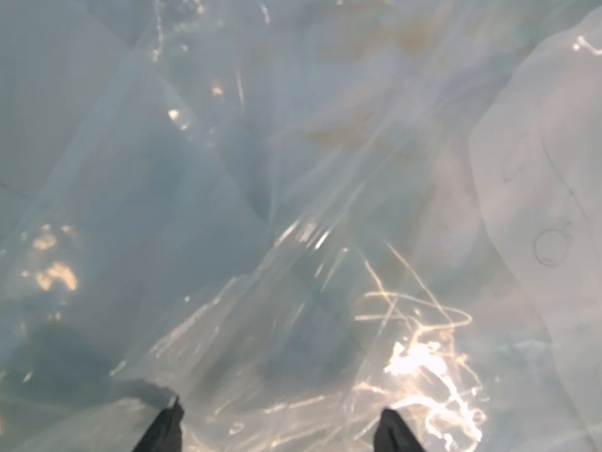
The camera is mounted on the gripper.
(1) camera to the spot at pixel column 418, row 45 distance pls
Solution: 9.3 cm
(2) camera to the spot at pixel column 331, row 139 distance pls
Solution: 9.6 cm
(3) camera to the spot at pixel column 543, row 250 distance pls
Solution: 11.9 cm
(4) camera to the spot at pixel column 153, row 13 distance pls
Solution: 7.9 cm
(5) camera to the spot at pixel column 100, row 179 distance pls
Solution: 8.7 cm
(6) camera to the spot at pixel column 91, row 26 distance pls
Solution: 7.7 cm
